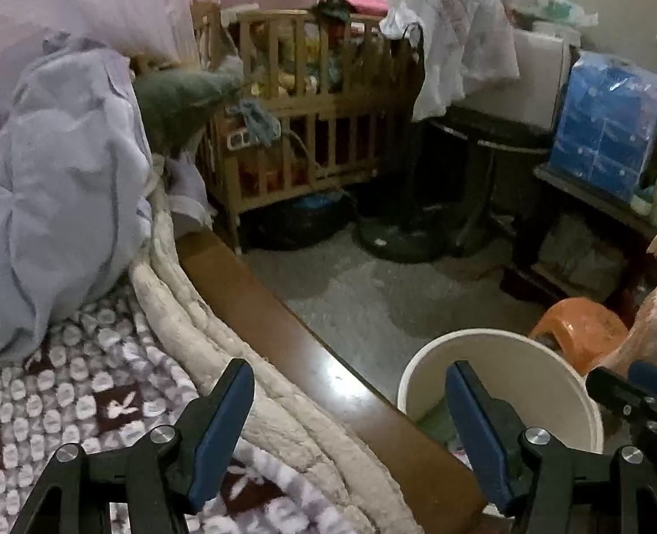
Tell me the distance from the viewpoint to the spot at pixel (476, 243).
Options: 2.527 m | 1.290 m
1.290 m
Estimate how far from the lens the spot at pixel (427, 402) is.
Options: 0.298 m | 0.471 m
0.471 m
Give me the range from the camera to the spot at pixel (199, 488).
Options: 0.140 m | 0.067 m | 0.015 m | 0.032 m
0.067 m
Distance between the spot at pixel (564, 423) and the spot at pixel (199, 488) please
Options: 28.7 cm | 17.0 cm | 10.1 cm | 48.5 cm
48.5 cm
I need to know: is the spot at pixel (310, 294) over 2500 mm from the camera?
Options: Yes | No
No
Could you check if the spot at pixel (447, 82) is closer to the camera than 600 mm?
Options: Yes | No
No
